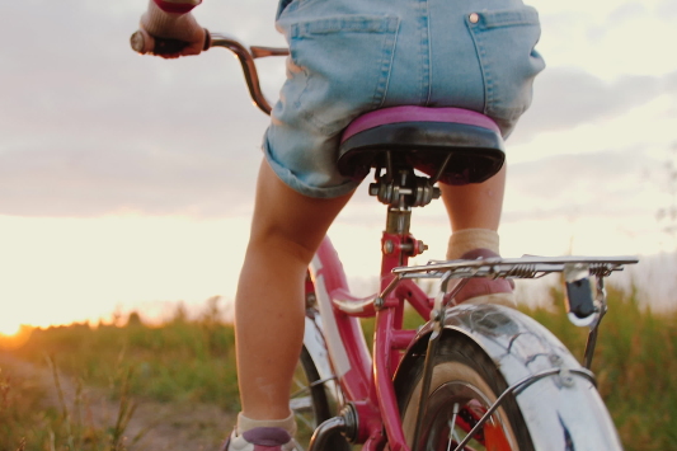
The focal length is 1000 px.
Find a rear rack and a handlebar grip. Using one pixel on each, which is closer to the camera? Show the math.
Rear rack: pixel (515, 266), depth ≈ 85.6 cm
Handlebar grip: pixel (161, 43), depth ≈ 124.6 cm
Comparison: 85.6 < 124.6
Closer: rear rack
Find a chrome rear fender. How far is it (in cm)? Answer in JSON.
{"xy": [548, 398], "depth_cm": 88.9}
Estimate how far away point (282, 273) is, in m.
1.255
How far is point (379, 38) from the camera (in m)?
1.002
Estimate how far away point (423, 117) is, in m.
0.994
